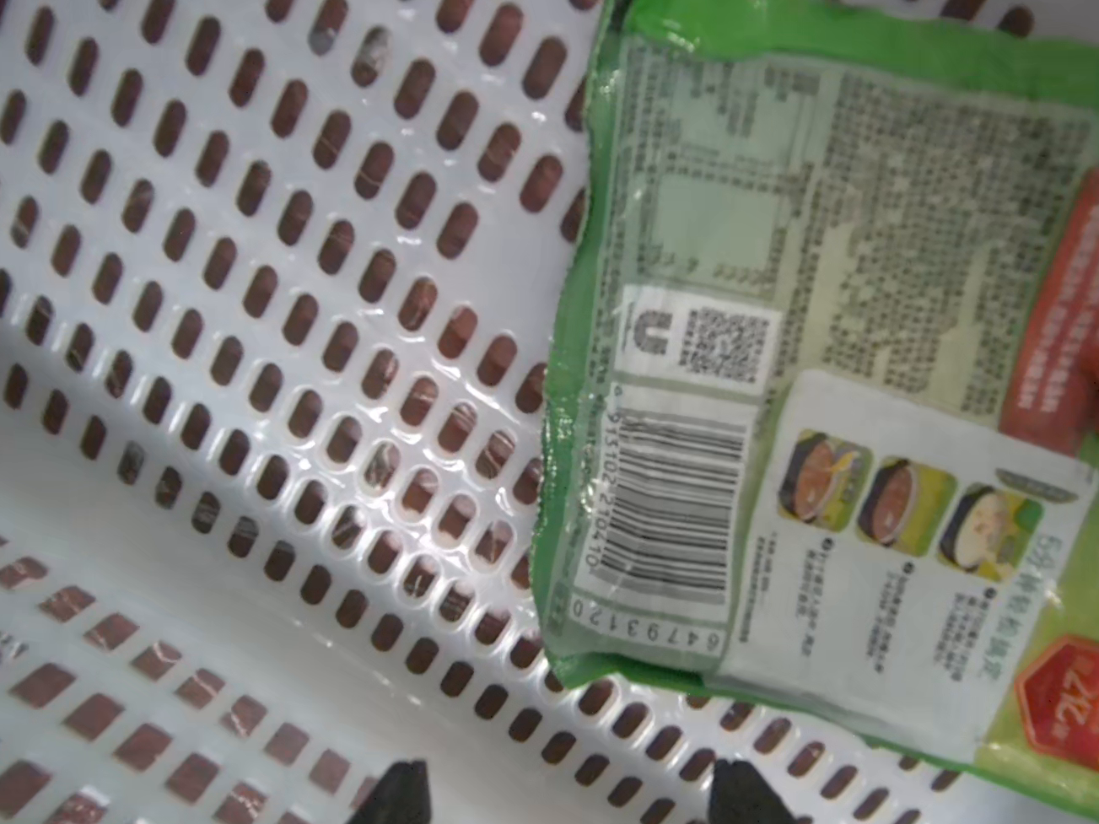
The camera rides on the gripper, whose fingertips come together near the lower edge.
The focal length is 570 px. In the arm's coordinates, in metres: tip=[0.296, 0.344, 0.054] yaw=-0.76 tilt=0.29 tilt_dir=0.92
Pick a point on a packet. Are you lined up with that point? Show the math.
Packet: at (967, 437)
Spot straight below the gripper: (576, 668)
Offset right in the picture ~ 0.074 m
Offset up in the picture ~ 0.053 m
Picture right, in the arm's axes = (cos(yaw), sin(yaw)) = (cos(-0.76), sin(-0.76)) = (0.725, -0.689)
Picture up, in the arm's axes = (-sin(yaw), cos(yaw)) = (0.689, 0.725)
Move = offset right * picture right + offset up * picture up = 0.074 * (0.725, -0.689) + 0.053 * (0.689, 0.725) = (0.090, -0.013) m
Goal = tip + move = (0.296, 0.344) + (0.090, -0.013) = (0.386, 0.331) m
Distance to move = sqrt(0.090**2 + (-0.013)**2) = 0.091 m
Lined up (within 0.02 m)? 0.091 >= 0.02, so no
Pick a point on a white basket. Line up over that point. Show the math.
White basket: at (320, 644)
Spot straight below the gripper: (576, 668)
Offset right in the picture ~ -0.061 m
Offset up in the picture ~ 0.002 m
Picture right, in the arm's axes = (cos(yaw), sin(yaw)) = (cos(-0.76), sin(-0.76)) = (0.725, -0.689)
Picture up, in the arm's axes = (-sin(yaw), cos(yaw)) = (0.689, 0.725)
Move = offset right * picture right + offset up * picture up = -0.061 * (0.725, -0.689) + 0.002 * (0.689, 0.725) = (-0.043, 0.043) m
Goal = tip + move = (0.296, 0.344) + (-0.043, 0.043) = (0.253, 0.387) m
Distance to move = sqrt((-0.043)**2 + 0.043**2) = 0.061 m
Already lined up (within 0.02 m)? 0.061 >= 0.02, so no
